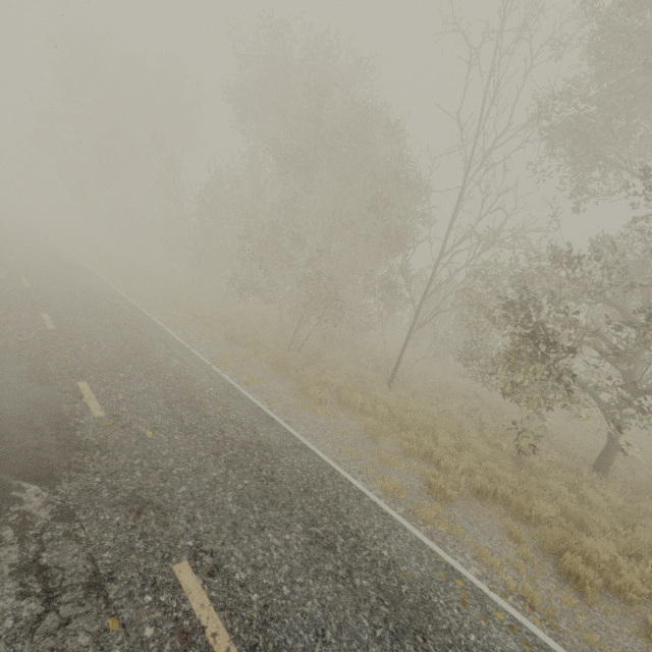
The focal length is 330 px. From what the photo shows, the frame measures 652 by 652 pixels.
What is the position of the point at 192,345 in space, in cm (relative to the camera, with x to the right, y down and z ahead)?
(-492, 73, 1198)

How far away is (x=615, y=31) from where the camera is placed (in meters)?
9.05

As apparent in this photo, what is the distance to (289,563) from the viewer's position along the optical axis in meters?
4.24

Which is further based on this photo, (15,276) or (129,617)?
(15,276)

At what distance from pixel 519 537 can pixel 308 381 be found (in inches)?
256

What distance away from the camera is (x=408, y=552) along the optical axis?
5.13 meters

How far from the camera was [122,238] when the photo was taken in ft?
112

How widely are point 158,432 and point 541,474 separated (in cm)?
1048

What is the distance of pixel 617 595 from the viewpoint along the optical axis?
19.3 ft

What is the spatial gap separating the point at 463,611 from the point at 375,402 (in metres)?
7.39

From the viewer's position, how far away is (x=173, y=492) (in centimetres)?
480

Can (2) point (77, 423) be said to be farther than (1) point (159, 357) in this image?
No

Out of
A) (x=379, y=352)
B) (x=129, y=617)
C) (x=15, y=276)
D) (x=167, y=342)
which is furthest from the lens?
(x=379, y=352)

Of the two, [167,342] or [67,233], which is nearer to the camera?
[167,342]

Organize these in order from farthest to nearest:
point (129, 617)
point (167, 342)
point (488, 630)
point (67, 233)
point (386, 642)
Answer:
point (67, 233)
point (167, 342)
point (488, 630)
point (386, 642)
point (129, 617)

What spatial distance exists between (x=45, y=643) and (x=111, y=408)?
4134 mm

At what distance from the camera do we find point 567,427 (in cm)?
1577

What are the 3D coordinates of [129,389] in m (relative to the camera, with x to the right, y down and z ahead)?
(-4.36, 1.42, 7.25)

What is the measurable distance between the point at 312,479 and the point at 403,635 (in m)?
2.74

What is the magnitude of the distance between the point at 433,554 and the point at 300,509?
7.49ft

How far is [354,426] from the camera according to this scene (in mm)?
9484

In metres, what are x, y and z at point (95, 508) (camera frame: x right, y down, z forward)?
(-2.96, 2.34, 4.18)

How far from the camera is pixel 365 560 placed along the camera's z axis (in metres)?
4.69
